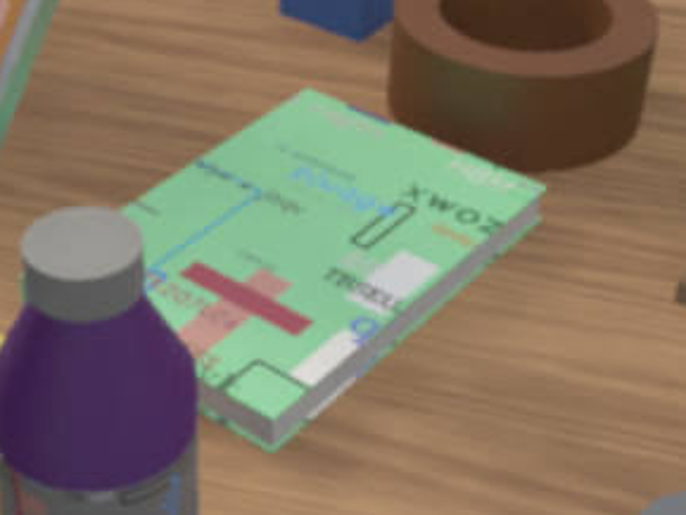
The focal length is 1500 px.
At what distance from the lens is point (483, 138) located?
25.67 inches

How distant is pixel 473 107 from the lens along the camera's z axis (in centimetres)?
64.5

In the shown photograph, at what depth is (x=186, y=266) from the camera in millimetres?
567

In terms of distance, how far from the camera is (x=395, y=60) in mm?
675

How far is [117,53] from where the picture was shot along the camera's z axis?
72.6 cm
